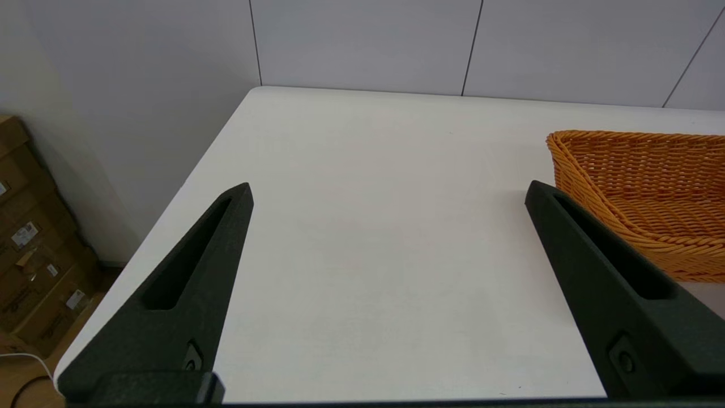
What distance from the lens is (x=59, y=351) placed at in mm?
1014

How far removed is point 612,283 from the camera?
8.2 cm

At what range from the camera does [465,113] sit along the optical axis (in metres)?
0.656

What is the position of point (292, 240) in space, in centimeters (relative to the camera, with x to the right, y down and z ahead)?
(-8.1, 3.4, 39.4)

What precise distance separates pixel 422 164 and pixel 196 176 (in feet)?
0.997

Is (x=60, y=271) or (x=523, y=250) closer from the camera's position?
(x=523, y=250)

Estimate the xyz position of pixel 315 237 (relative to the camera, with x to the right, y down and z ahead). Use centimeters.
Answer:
(-5.8, 3.1, 39.9)

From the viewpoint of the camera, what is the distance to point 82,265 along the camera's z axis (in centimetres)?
106.3

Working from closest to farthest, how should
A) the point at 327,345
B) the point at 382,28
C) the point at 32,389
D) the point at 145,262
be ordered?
the point at 327,345
the point at 145,262
the point at 382,28
the point at 32,389

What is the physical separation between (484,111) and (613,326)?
2.093 feet

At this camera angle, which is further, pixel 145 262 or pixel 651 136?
pixel 651 136

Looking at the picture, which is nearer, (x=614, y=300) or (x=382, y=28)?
(x=614, y=300)

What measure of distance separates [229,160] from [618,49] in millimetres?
694

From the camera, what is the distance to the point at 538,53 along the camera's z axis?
25.95 inches

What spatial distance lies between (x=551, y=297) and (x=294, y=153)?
371 mm

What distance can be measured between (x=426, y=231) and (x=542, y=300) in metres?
0.137

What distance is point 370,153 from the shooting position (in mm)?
534

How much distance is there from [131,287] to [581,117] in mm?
745

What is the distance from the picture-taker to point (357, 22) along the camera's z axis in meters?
0.633

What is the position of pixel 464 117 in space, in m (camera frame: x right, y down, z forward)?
(0.169, -0.161, 0.644)

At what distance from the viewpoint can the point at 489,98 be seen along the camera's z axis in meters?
0.712

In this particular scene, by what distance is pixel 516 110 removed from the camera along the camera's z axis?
67.7 cm

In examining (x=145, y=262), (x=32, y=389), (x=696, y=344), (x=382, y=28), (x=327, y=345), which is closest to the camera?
(x=696, y=344)
